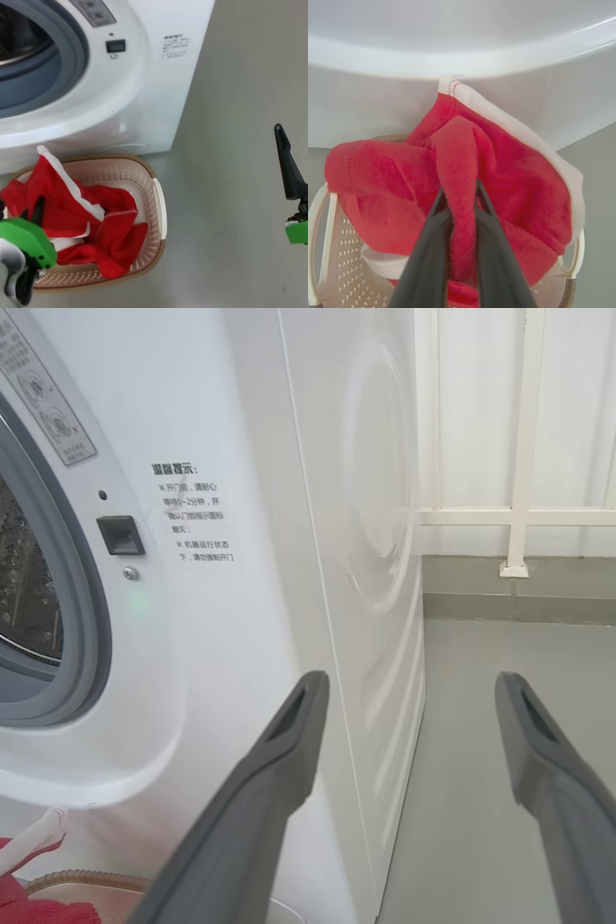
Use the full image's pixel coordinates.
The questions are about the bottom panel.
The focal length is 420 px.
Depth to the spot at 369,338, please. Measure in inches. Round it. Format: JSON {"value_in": 14}
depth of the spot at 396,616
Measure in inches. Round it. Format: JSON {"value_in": 19}
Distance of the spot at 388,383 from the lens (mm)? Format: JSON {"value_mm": 411}
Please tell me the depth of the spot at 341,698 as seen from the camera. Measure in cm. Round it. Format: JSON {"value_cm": 31}
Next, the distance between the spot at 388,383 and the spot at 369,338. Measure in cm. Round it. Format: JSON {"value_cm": 7}
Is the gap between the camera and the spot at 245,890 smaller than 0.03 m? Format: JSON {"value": false}
